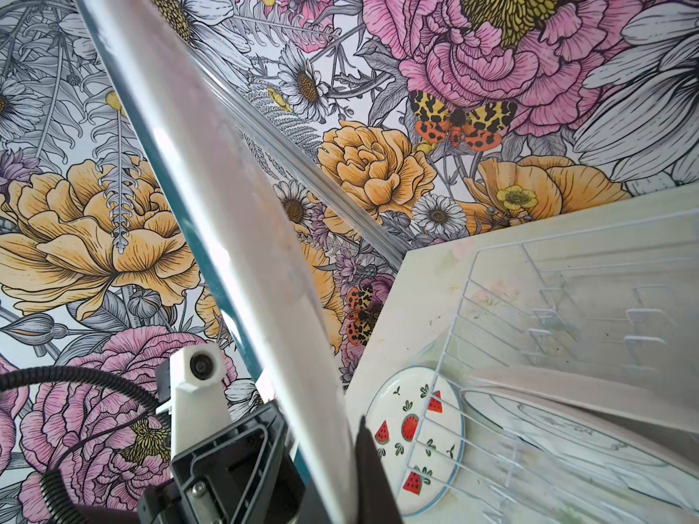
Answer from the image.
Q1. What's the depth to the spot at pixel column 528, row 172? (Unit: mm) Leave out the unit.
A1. 482

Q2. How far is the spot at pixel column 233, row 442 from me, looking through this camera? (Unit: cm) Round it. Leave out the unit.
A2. 16

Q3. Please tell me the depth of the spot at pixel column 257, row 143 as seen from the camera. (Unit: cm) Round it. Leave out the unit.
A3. 69

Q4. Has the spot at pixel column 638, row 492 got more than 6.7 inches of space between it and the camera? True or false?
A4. True.

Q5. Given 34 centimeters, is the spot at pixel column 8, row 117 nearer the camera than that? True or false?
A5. False.

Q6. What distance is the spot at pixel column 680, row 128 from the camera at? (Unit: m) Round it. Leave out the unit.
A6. 0.35

